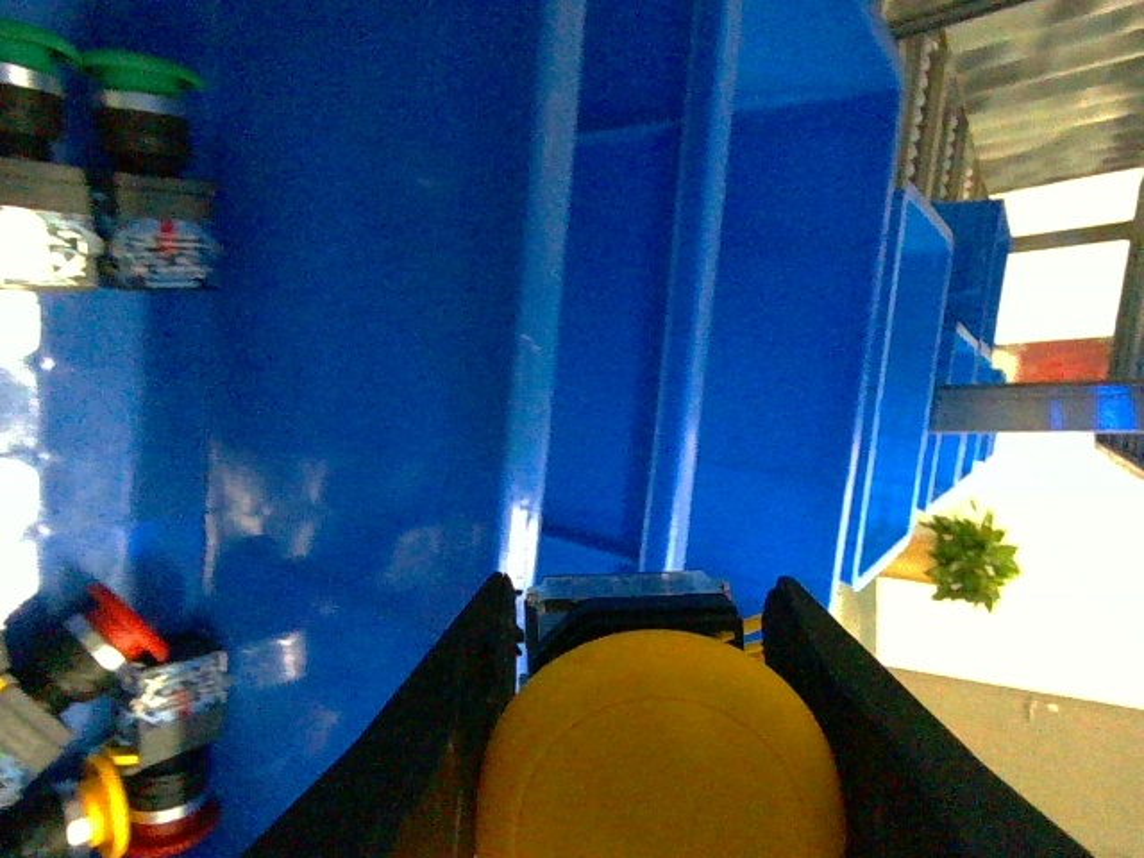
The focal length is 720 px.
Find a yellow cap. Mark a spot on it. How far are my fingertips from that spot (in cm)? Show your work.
Where the fingertips would meet: pixel (634, 587), depth ~ 10.2 cm
Yellow cap: pixel (660, 760), depth ~ 6.7 cm
Ahead = object depth - fingertip depth = 6.7 - 10.2 = -3.5 cm
Right of the fingertips ~ 0.0 cm
Down from the fingertips ~ 0.9 cm
Total distance = sqrt(ahead**2 + right**2 + down**2) = sqrt((-3.5)**2 + 0.0**2 + 0.9**2) = 3.6 cm
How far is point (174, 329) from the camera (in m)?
0.271
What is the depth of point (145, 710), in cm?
25.6
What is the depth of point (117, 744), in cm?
25.8
